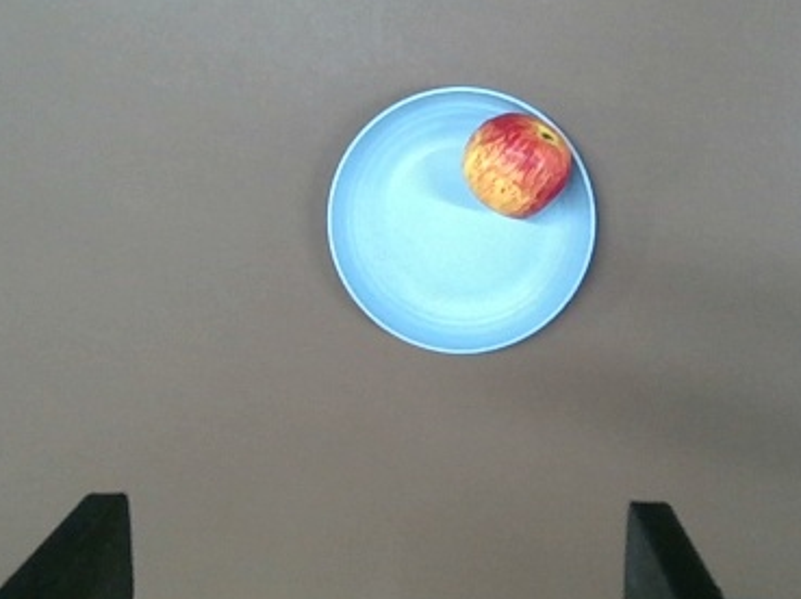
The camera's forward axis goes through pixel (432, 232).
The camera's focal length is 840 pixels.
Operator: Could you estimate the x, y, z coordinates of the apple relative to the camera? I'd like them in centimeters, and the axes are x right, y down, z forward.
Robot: (5.7, -4.6, 56.4)
